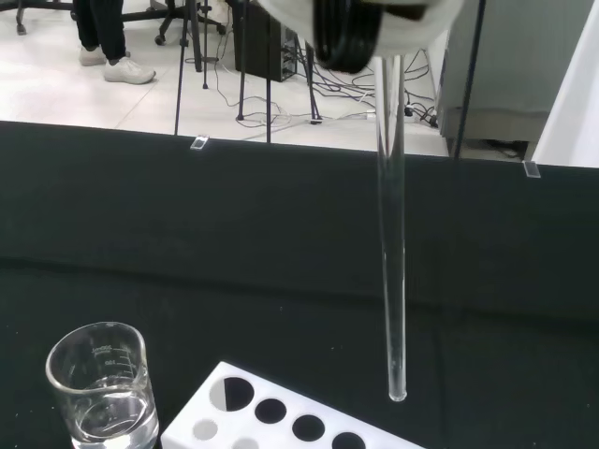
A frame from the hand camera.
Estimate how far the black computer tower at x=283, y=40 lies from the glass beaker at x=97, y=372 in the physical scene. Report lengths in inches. 105.8 in
